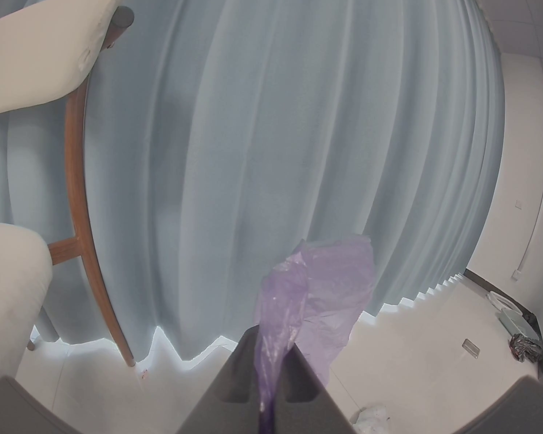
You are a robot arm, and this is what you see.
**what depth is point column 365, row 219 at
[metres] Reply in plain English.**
The estimated depth of point column 365, row 219 from the camera is 0.431 metres.

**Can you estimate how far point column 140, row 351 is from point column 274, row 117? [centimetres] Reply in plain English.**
Point column 140, row 351 lies at a distance from point column 274, row 117 of about 63.2 centimetres.

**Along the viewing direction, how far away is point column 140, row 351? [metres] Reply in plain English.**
The z-distance from the camera to point column 140, row 351 is 0.345 metres.

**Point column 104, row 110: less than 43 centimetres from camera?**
Yes

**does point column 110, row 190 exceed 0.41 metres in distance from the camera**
No

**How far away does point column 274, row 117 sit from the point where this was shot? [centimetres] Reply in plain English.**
Point column 274, row 117 lies at roughly 34.0 centimetres from the camera.

